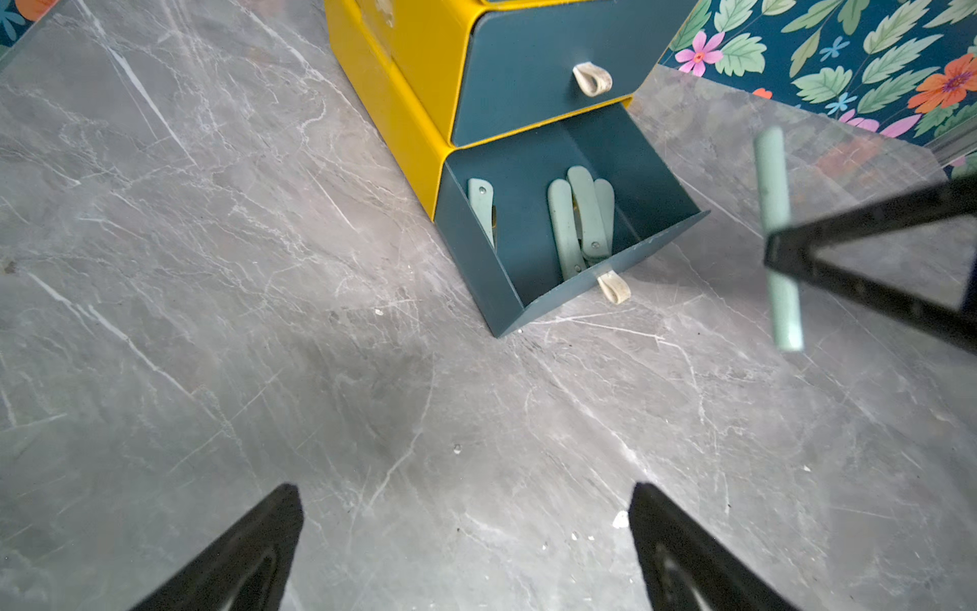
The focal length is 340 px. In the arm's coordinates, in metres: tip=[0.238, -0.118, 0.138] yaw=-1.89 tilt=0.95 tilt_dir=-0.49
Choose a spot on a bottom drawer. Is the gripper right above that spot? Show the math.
Bottom drawer: pixel (500, 272)
Spot straight below the gripper: (422, 495)
Gap right in the picture ≈ 0.035 m
Gap up in the picture ≈ 0.117 m
Picture right, in the arm's axes = (cos(yaw), sin(yaw)) = (cos(-1.89), sin(-1.89)) = (-0.314, -0.949)
Picture up, in the arm's axes = (-sin(yaw), cos(yaw)) = (0.949, -0.314)
Move = gap right * picture right + gap up * picture up = 0.035 * (-0.314, -0.949) + 0.117 * (0.949, -0.314) = (0.100, -0.070) m
Goal = tip + move = (0.238, -0.118) + (0.100, -0.070) = (0.338, -0.188) m
Length of the move = sqrt(0.100^2 + (-0.070)^2) = 0.122 m
Lined up (within 0.02 m)? 0.122 >= 0.02, so no
